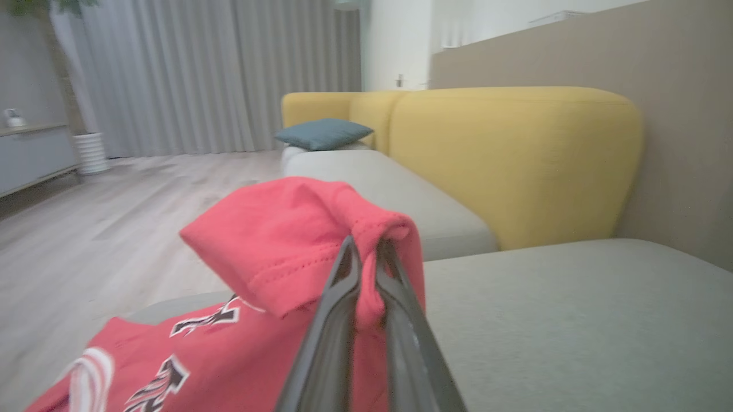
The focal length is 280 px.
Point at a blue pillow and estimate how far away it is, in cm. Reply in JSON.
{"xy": [327, 133], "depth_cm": 167.7}
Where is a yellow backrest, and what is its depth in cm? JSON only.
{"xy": [528, 150], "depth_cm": 66.4}
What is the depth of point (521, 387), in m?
0.279
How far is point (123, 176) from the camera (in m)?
2.447
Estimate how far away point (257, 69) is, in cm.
323.2
